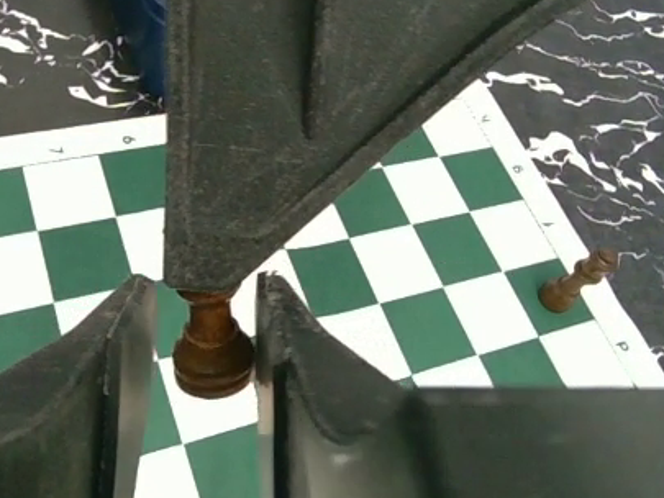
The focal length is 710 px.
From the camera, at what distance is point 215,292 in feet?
0.41

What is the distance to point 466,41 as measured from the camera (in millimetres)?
110

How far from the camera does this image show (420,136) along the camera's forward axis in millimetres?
411

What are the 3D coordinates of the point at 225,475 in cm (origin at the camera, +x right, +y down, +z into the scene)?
(-4.4, 9.2, 29.0)

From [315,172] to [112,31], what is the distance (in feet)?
1.03

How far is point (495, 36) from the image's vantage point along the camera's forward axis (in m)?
0.11

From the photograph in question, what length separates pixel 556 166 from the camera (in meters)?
0.43

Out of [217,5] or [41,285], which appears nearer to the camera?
[217,5]

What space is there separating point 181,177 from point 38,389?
45 mm

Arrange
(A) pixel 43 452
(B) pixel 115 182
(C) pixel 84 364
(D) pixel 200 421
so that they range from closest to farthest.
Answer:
(A) pixel 43 452 → (C) pixel 84 364 → (D) pixel 200 421 → (B) pixel 115 182

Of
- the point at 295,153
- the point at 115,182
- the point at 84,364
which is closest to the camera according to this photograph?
the point at 84,364

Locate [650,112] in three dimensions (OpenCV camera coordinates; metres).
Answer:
(0.203, -0.089, 0.484)

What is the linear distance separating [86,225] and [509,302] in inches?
8.37

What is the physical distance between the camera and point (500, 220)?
40.0 centimetres

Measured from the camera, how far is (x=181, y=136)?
112mm

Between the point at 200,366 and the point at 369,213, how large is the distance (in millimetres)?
244

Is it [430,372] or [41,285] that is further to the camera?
[430,372]

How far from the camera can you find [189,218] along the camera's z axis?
11.8 centimetres

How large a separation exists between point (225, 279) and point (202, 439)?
18.9 centimetres

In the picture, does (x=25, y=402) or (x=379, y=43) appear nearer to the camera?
(x=25, y=402)

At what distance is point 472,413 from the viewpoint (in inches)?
1.40

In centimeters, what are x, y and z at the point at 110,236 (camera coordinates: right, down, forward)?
(-10.4, -0.6, 32.3)

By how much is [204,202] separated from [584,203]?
0.35m
